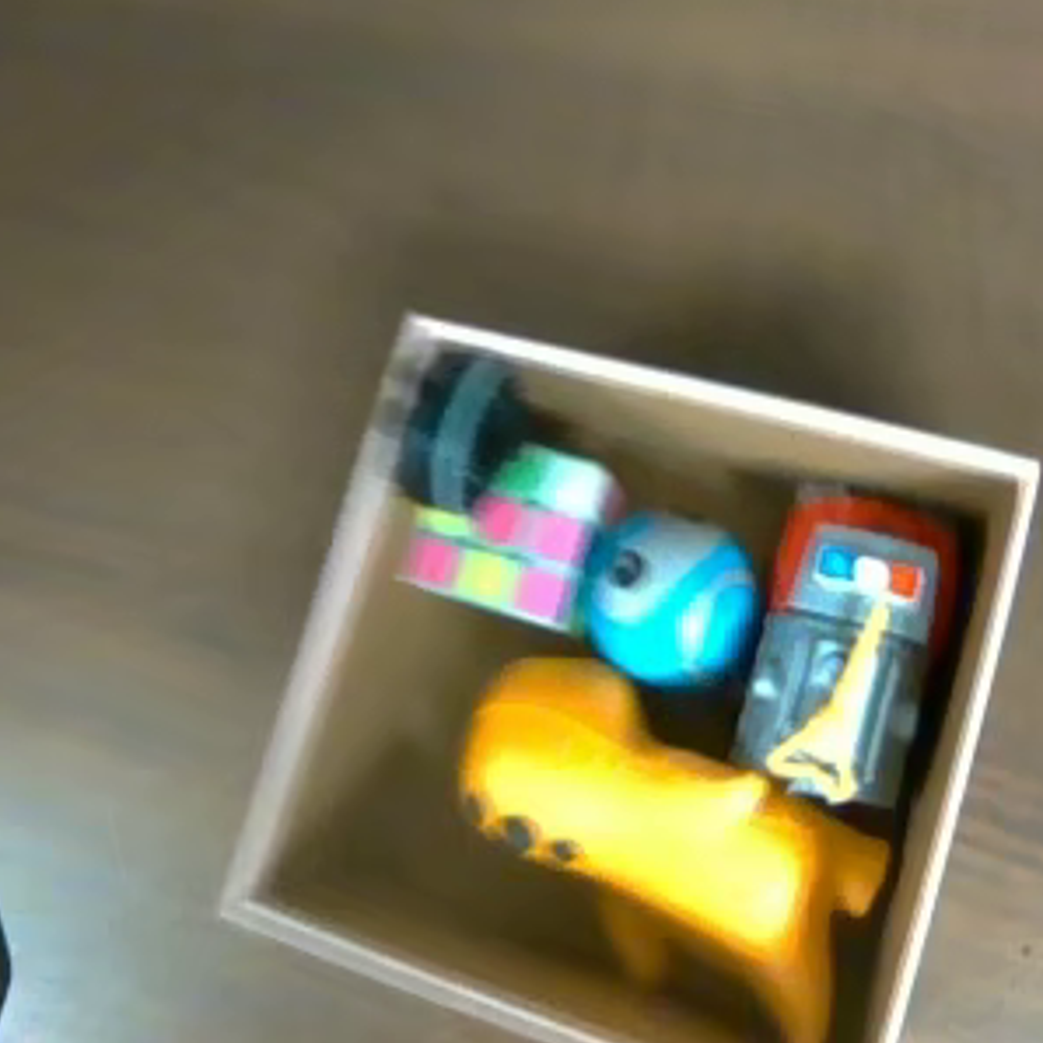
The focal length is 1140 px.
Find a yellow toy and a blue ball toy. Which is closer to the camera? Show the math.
Yellow toy: at (722, 866), depth ≈ 33.1 cm
Blue ball toy: at (670, 579), depth ≈ 36.6 cm
Compare the depths: 33.1 < 36.6
Closer to the camera: yellow toy
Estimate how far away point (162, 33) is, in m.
0.52
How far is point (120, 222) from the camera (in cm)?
50.4
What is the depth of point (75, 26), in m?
0.53
